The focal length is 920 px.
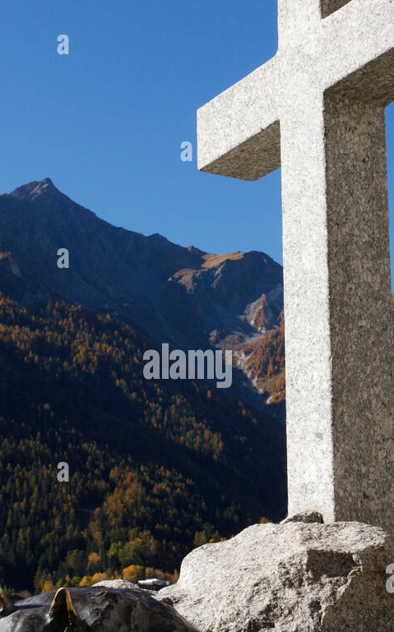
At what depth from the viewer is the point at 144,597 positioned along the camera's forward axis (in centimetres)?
400

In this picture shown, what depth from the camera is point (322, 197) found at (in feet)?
20.8

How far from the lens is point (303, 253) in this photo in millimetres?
6445

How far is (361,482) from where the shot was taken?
597cm

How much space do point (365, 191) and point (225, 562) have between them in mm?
2785

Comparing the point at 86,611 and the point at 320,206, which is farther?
the point at 320,206

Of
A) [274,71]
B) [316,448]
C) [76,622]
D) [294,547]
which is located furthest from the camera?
[274,71]

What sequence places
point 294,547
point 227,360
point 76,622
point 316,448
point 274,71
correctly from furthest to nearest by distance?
point 227,360
point 274,71
point 316,448
point 294,547
point 76,622

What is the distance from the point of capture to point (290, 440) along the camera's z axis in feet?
20.9

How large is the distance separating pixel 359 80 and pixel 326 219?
3.15 feet

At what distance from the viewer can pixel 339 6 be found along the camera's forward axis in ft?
22.4

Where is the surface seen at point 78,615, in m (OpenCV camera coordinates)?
(-0.49, 1.25, 3.75)

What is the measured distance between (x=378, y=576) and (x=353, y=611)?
261mm

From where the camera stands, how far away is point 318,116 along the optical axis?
6.54 metres

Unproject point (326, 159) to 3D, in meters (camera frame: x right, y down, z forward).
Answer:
(0.88, -1.06, 6.42)

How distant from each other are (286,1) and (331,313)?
250 cm

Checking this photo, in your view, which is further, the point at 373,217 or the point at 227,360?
the point at 227,360

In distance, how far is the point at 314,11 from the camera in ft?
22.3

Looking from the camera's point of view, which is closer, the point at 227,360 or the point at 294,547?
the point at 294,547

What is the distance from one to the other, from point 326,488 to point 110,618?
2.43 m

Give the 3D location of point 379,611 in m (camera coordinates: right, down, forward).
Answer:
(0.97, 1.57, 4.78)

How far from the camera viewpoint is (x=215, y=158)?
7747 mm

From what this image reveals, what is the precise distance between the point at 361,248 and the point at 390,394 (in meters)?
1.01
